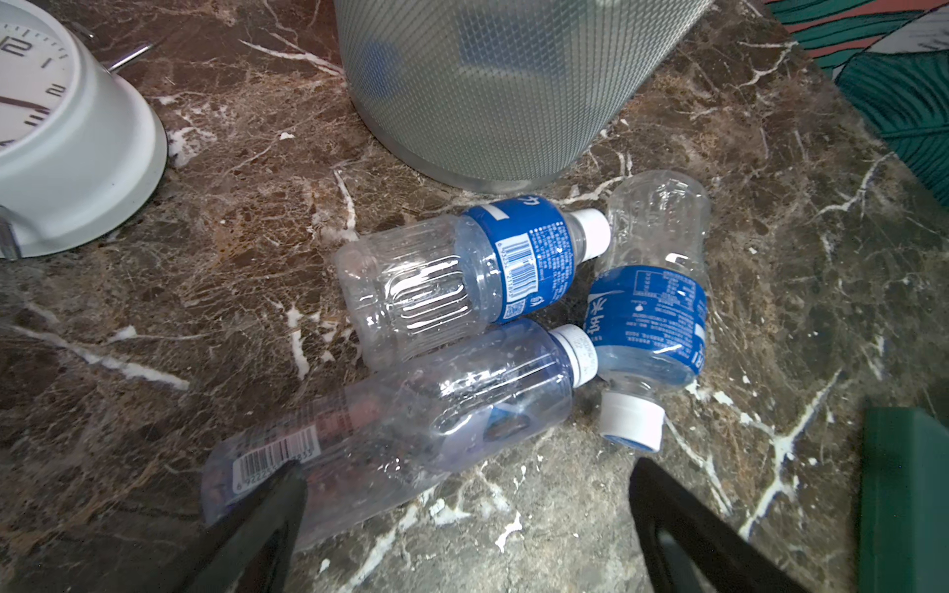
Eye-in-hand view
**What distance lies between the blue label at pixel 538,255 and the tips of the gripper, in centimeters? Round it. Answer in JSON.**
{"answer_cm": 11}

